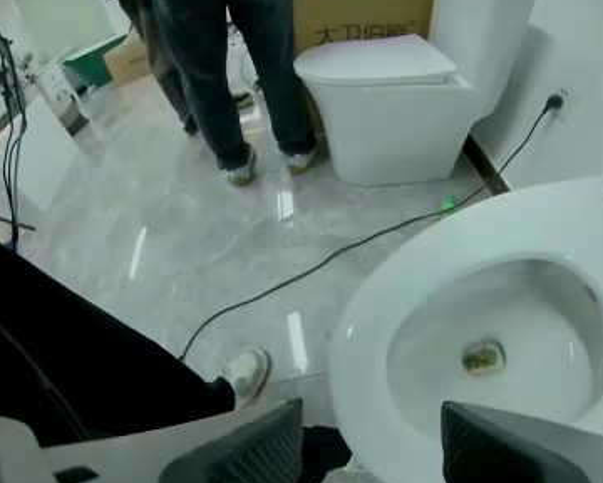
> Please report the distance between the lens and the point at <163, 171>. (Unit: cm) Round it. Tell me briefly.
122 cm or so.
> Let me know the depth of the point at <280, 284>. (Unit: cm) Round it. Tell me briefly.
Looks like 75 cm.
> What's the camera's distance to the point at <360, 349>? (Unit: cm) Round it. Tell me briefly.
Roughly 24 cm.
